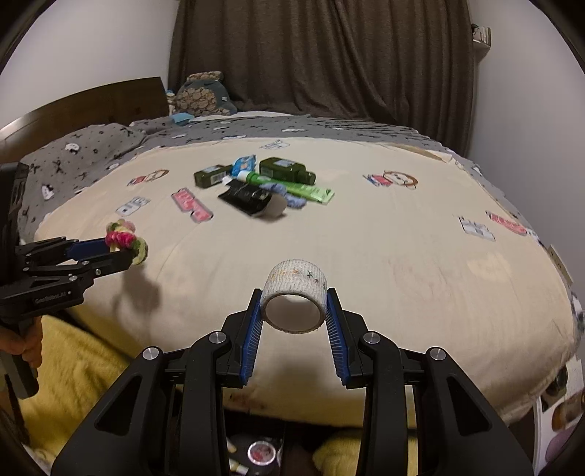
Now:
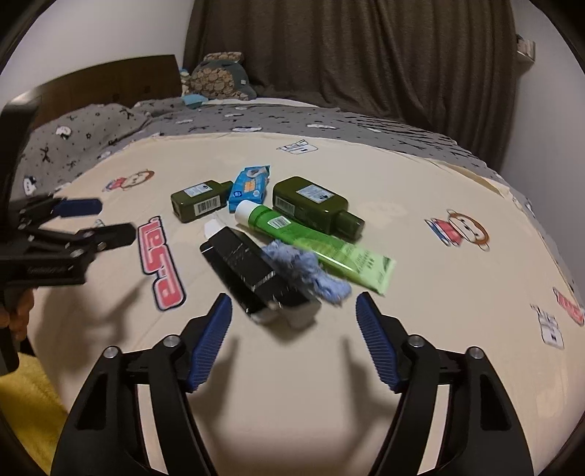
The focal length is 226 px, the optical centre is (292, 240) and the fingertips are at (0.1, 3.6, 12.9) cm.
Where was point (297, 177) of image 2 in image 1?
[273, 157]
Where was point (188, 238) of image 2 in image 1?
[209, 194]
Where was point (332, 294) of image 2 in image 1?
[294, 203]
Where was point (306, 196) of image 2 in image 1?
[279, 165]
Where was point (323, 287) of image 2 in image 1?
[289, 200]
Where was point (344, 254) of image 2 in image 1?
[302, 188]
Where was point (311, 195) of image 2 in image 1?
[282, 164]
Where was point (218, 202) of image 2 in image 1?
[225, 175]
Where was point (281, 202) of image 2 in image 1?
[264, 171]
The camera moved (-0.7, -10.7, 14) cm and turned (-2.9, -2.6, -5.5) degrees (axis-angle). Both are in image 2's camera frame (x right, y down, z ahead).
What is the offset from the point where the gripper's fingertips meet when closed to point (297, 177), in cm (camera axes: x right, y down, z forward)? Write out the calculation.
In image 1: (273, 157)
Lens distortion: too large to triangulate
Depth by eye ≈ 26.4 cm
Right of the camera ≈ 0.6 cm
Down from the camera ≈ -7.6 cm
From the fingertips = (right, down, depth) − fingertips = (0.6, -7.6, 26.4) − (0.1, 3.6, 12.9) = (0.5, -11.2, 13.5) cm
Between the fingers? no
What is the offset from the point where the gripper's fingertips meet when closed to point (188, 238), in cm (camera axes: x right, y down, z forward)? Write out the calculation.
In image 1: (209, 194)
Lens distortion: too large to triangulate
Depth by eye ≈ 21.9 cm
Right of the camera ≈ -10.9 cm
Down from the camera ≈ -0.2 cm
From the fingertips = (right, down, depth) − fingertips = (-10.9, -0.2, 21.9) − (0.1, 3.6, 12.9) = (-11.0, -3.8, 9.0) cm
Between the fingers? no
